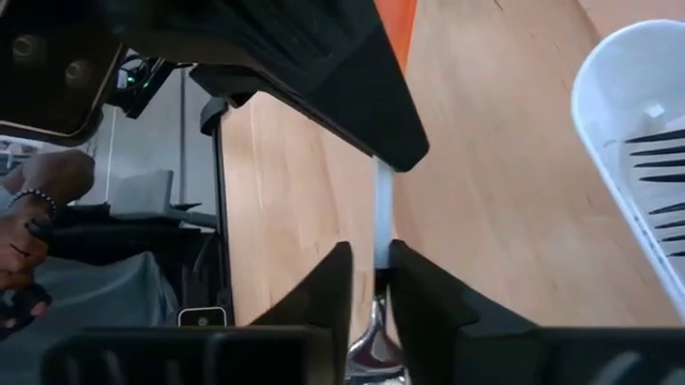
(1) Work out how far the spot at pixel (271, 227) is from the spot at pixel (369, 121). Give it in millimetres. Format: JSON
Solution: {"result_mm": 233}
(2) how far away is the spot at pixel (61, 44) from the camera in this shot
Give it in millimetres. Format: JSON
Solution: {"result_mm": 102}
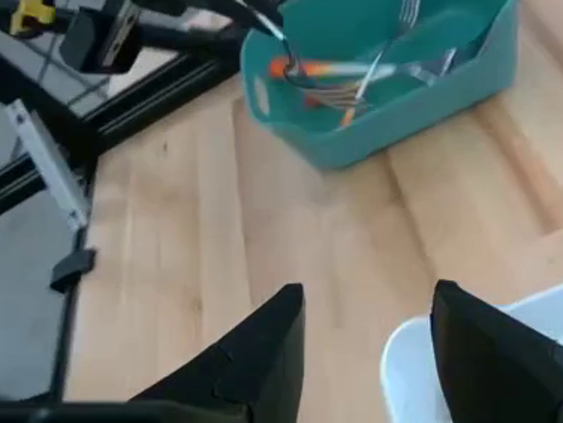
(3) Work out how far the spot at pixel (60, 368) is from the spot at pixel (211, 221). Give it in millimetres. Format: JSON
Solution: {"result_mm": 189}
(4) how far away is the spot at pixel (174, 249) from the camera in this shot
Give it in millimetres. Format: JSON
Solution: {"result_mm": 453}
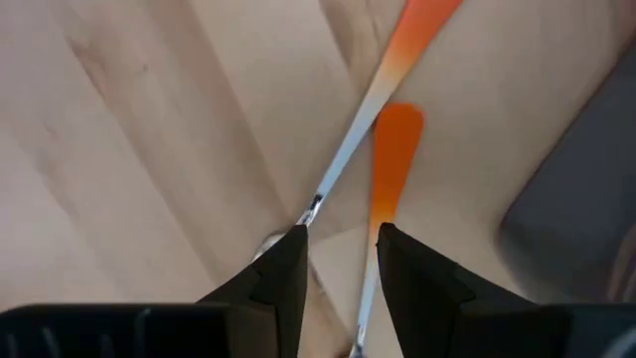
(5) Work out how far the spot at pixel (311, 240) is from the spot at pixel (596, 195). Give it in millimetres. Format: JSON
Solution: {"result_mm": 109}
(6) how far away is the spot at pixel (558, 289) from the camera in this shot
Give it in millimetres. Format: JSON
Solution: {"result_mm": 131}
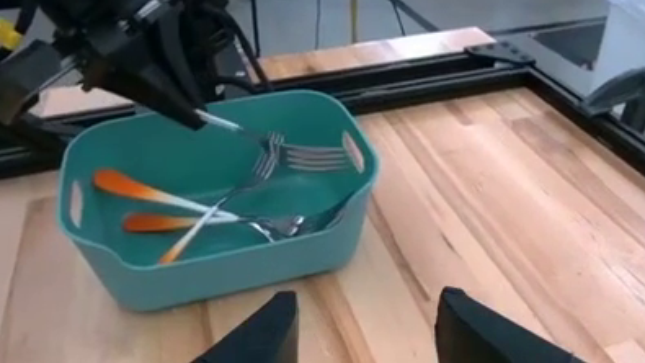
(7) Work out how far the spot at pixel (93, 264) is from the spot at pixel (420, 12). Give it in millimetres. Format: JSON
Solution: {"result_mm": 3085}
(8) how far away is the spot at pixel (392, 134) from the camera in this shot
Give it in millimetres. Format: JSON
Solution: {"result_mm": 533}
